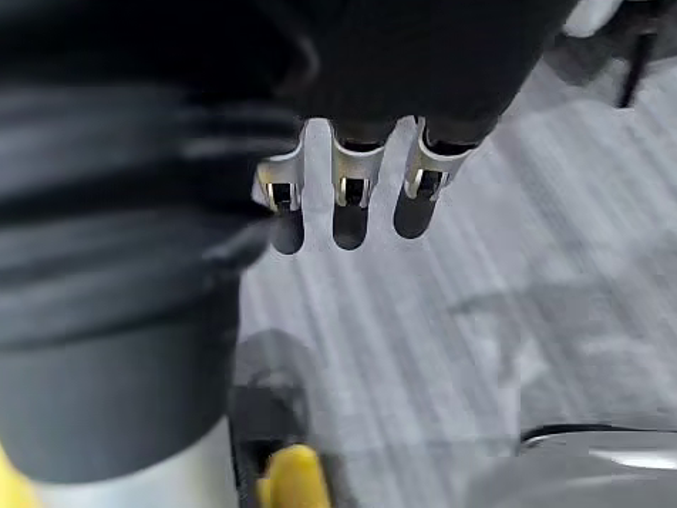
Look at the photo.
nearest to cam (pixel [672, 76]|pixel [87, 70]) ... Pixel [87, 70].
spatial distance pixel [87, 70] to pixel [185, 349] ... 36 mm.
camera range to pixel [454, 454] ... 534 mm.
